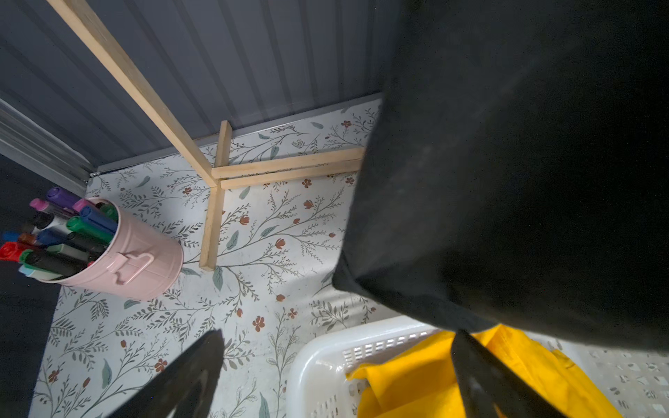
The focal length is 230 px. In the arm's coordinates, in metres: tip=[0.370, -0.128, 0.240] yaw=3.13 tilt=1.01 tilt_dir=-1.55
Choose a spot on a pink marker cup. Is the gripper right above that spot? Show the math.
Pink marker cup: at (137, 261)
Spot straight below the gripper: (341, 349)
Error right in the picture ≈ -0.237 m
Error up in the picture ≈ 0.085 m
Picture right, in the arm's axes = (cos(yaw), sin(yaw)) = (cos(3.13), sin(3.13)) = (-1.000, 0.012)
Picture up, in the arm's axes = (-sin(yaw), cos(yaw)) = (-0.012, -1.000)
Move = error right · picture right + error up · picture up = -0.237 · (-1.000, 0.012) + 0.085 · (-0.012, -1.000) = (0.236, -0.088) m
New position = tip + move = (0.370, -0.128) + (0.236, -0.088) = (0.606, -0.216) m
Length of the move = √(0.236² + (-0.088)²) = 0.252 m
Lined up (within 0.02 m)? 0.252 ≥ 0.02, so no
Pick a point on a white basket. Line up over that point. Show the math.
White basket: at (325, 354)
Spot straight below the gripper: (341, 349)
Error right in the picture ≈ -0.013 m
Error up in the picture ≈ -0.003 m
Picture right, in the arm's axes = (cos(yaw), sin(yaw)) = (cos(3.13), sin(3.13)) = (-1.000, 0.012)
Picture up, in the arm's axes = (-sin(yaw), cos(yaw)) = (-0.012, -1.000)
Move = error right · picture right + error up · picture up = -0.013 · (-1.000, 0.012) + (-0.003) · (-0.012, -1.000) = (0.013, 0.003) m
New position = tip + move = (0.370, -0.128) + (0.013, 0.003) = (0.383, -0.125) m
Length of the move = √(0.013² + 0.003²) = 0.013 m
Lined up before the move (within 0.02 m)? 0.013 < 0.02, so yes
